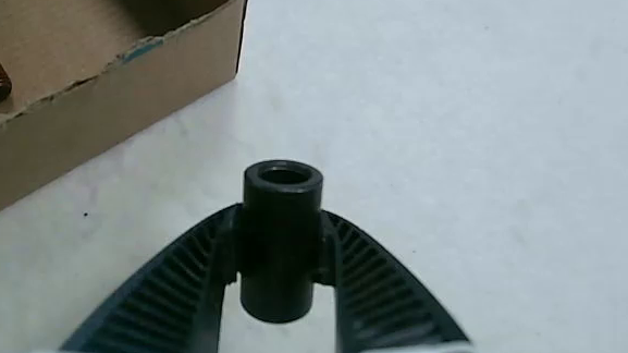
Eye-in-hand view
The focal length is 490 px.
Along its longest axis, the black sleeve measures 4.3 cm.
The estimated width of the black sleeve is 2.1 cm.
